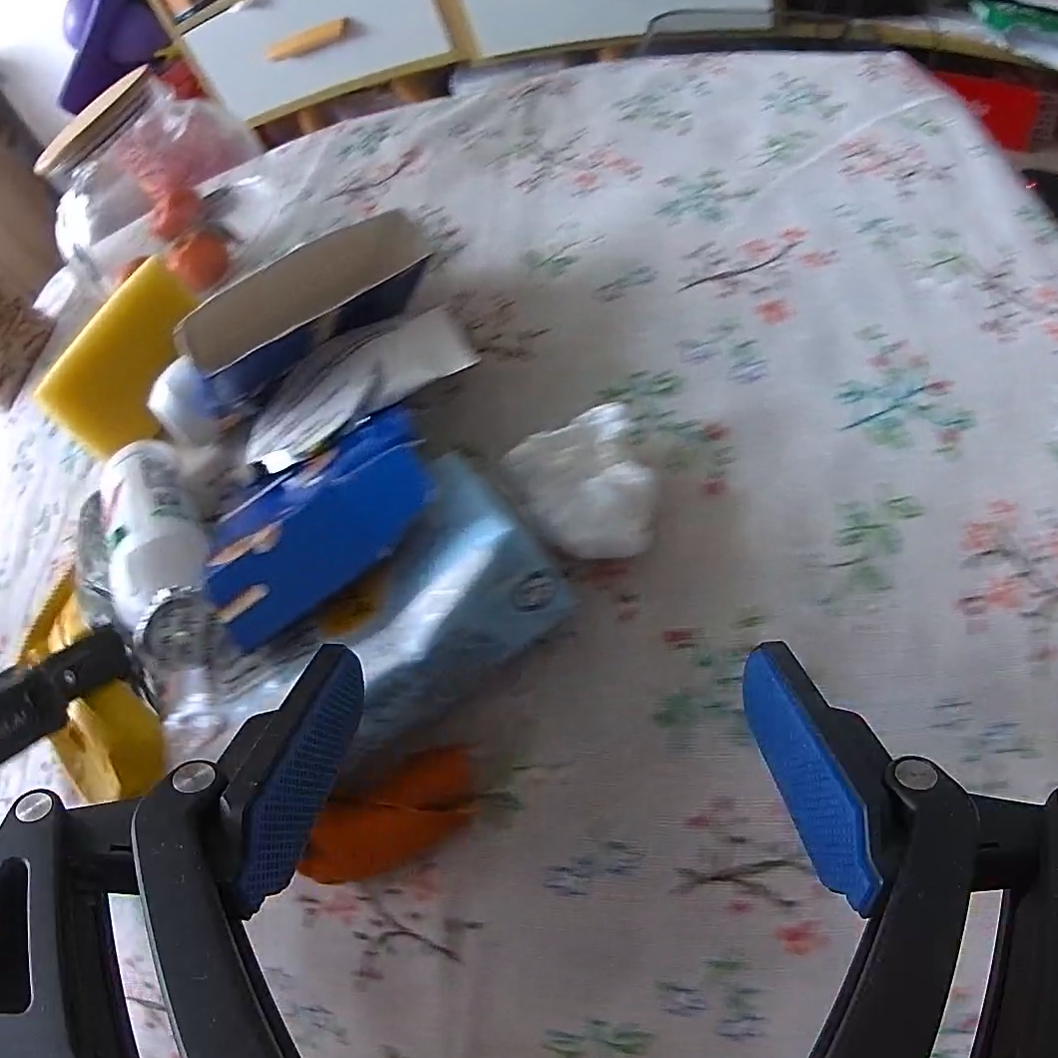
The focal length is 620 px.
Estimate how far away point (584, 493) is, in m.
0.170
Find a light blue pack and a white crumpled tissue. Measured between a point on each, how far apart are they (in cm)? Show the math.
Light blue pack: pixel (472, 599), depth ~ 13.6 cm
White crumpled tissue: pixel (586, 477), depth ~ 17.2 cm
Difference in the image plane ~ 3.9 cm
Depth difference = 17.2 - 13.6 = 3.6 cm
Straight-line distance = sqrt(difference in the image plane**2 + depth difference**2) = sqrt(3.9**2 + 3.6**2) = 5.3 cm
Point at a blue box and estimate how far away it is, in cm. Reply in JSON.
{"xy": [320, 528], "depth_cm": 14.1}
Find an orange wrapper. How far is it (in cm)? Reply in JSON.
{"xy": [391, 817], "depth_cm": 14.2}
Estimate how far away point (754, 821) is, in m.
0.135
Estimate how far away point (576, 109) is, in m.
0.293
